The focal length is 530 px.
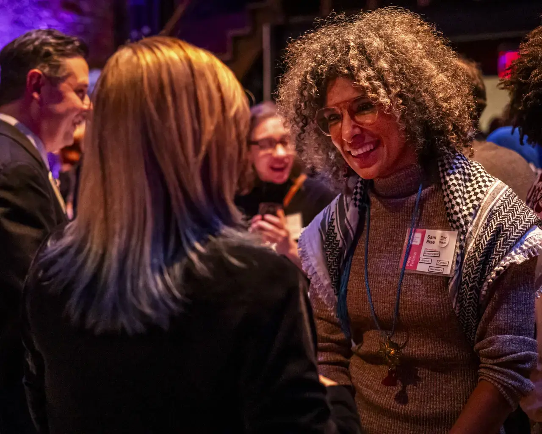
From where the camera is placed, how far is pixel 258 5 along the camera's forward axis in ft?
20.8

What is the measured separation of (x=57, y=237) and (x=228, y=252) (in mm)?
399

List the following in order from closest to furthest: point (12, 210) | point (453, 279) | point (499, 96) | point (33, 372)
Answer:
1. point (33, 372)
2. point (453, 279)
3. point (12, 210)
4. point (499, 96)

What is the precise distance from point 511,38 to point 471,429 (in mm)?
5021

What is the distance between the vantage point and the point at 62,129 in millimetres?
2213

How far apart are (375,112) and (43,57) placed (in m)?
1.42

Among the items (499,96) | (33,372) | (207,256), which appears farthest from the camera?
(499,96)

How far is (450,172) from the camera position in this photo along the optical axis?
1.45 meters

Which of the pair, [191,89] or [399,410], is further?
[399,410]

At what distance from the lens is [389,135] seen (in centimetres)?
152

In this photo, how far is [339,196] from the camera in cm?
173

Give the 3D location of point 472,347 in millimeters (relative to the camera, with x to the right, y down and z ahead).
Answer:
(537, 347, 1401)

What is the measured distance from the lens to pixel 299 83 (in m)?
1.69

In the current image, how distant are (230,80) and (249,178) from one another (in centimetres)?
207

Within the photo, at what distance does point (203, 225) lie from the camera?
0.97 m

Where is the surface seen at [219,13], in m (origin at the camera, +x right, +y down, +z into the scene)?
(-0.65, -2.56, 6.63)

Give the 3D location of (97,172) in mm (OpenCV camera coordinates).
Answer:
(-326, -84, 987)

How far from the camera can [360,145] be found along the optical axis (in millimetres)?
1541

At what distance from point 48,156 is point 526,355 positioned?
3680 mm

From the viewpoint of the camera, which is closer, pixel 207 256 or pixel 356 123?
pixel 207 256

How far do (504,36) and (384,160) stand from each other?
4.50 m

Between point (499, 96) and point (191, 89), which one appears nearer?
point (191, 89)

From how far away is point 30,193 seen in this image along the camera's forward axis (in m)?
1.74
